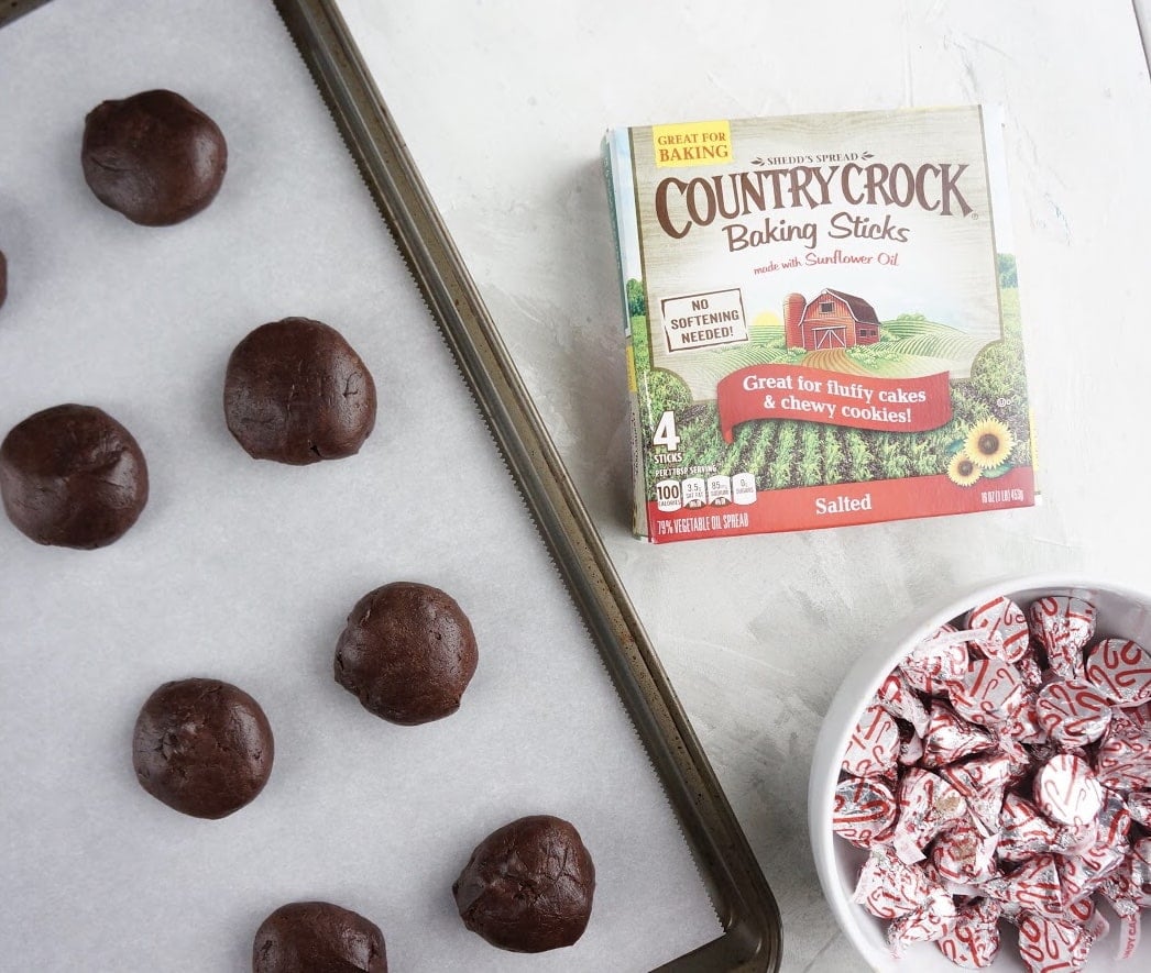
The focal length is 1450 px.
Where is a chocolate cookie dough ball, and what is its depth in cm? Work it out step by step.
Pixel: (298, 394)
Edge pixels: (229, 358), (371, 431)
Apparent span = sqrt((371 - 229)^2 + (431 - 358)^2) = 160 px
Real span ≈ 4.8 cm
Distance from the camera = focal length * real span / apparent span = 1450 * 4.8 / 160 = 43.5 cm
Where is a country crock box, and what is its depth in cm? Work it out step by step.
Pixel: (818, 320)
Edge pixels: (769, 120), (869, 520)
Apparent span = sqrt((869 - 769)^2 + (520 - 120)^2) = 412 px
Real span ≈ 12.9 cm
Distance from the camera = focal length * real span / apparent span = 1450 * 12.9 / 412 = 45.4 cm
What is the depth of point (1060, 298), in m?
0.498
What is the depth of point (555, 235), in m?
0.480
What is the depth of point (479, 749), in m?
0.450
